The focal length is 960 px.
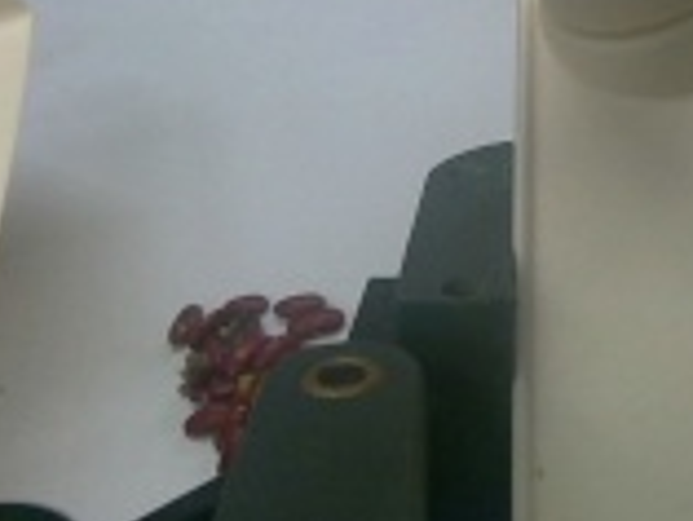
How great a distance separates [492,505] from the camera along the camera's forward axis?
0.264 ft

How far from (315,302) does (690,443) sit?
0.231m

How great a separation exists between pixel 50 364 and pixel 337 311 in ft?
0.296

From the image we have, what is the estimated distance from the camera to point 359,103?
38.4 centimetres

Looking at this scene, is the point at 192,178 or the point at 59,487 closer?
the point at 59,487

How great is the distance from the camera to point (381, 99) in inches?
15.02

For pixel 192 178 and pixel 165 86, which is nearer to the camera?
pixel 192 178

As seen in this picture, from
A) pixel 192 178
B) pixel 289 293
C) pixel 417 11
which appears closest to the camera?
pixel 289 293

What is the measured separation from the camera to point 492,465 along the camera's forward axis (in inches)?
3.16

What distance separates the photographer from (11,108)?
314 millimetres

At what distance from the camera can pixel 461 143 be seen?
345 millimetres

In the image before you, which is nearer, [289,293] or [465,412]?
[465,412]

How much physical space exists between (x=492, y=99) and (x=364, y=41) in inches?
3.34

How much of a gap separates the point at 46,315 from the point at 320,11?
19.5cm

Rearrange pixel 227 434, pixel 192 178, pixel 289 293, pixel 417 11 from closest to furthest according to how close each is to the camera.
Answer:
pixel 227 434 → pixel 289 293 → pixel 192 178 → pixel 417 11

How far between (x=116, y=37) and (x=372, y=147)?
0.609 ft

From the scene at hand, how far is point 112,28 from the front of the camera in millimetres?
498

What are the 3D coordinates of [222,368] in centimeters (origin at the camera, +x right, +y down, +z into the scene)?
(-3.3, 3.1, 29.1)

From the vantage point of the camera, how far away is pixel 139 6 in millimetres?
508

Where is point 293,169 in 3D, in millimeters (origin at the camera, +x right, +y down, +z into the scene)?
(-18, -33, 362)

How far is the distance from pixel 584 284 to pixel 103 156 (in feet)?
1.132

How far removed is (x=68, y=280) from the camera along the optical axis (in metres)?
0.350

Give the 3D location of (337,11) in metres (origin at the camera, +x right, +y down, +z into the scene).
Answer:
(-0.003, -0.115, 0.451)
